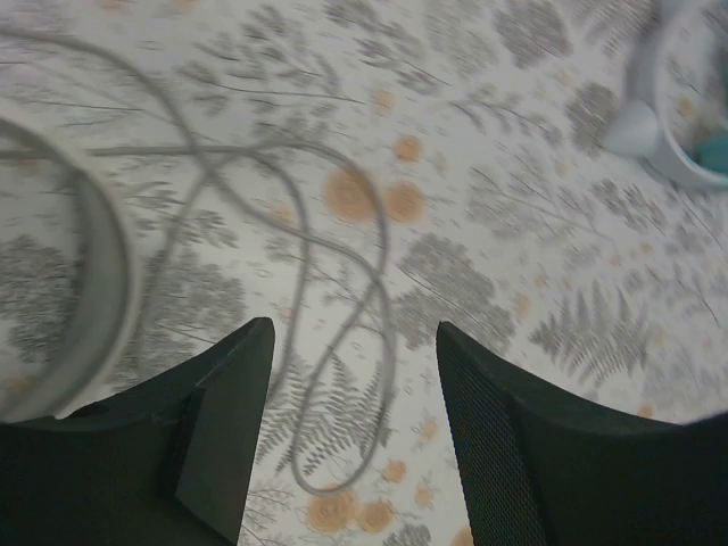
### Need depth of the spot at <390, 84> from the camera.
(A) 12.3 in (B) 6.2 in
(A)

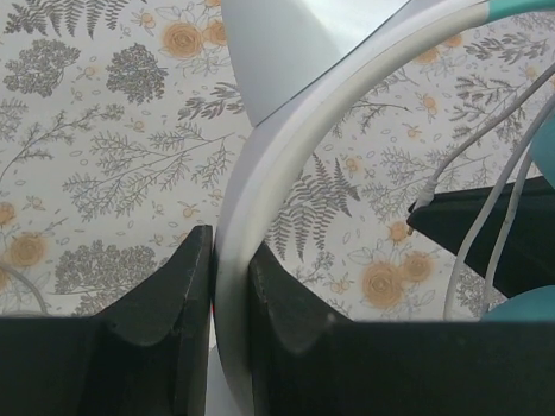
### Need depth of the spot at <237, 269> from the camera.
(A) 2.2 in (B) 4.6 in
(B)

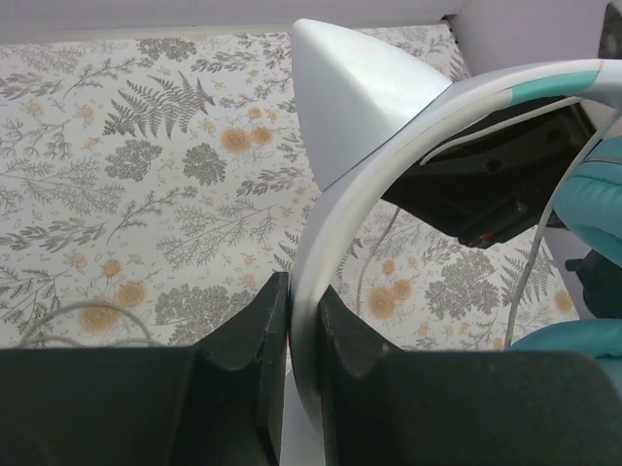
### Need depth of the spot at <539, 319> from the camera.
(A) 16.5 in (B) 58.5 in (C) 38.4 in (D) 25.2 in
(D)

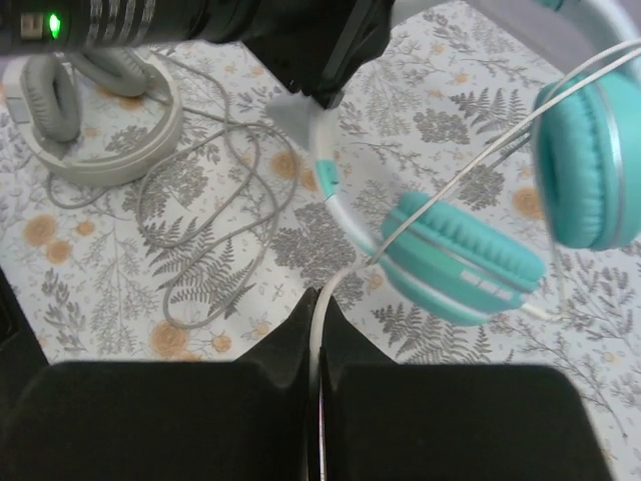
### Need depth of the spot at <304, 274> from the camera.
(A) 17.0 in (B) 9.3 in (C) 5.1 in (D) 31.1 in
(A)

